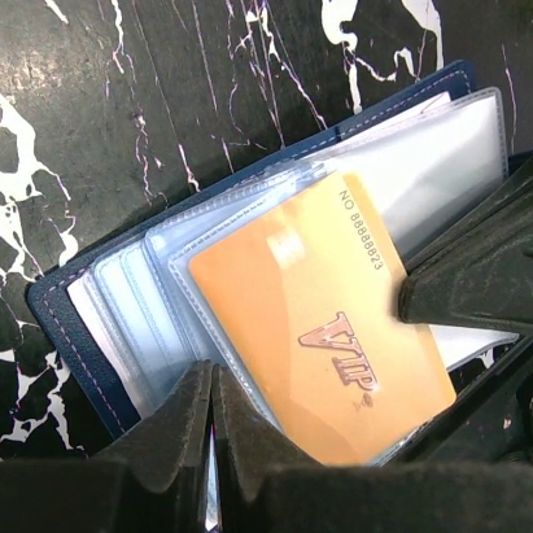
For a two-finger grasp, how wide is the yellow credit card (millimeters)? A rough figure will do. -> roughly 49 millimeters
Distance of the yellow credit card from the lens (millimeters)? A rough figure will do. -> roughly 144 millimeters
